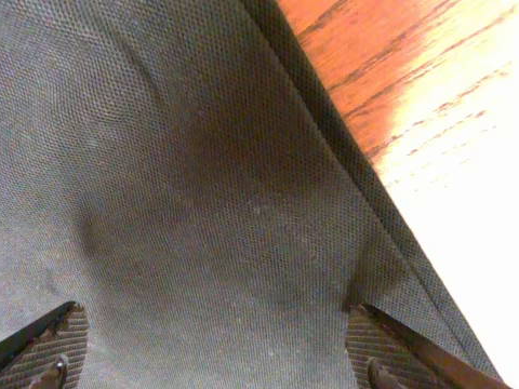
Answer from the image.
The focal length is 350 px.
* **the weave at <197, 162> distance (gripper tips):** 0.04 m.
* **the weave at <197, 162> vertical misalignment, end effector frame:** Up by 0.04 m.
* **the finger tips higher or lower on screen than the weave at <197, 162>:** Lower.
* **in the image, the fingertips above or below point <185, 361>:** Above.
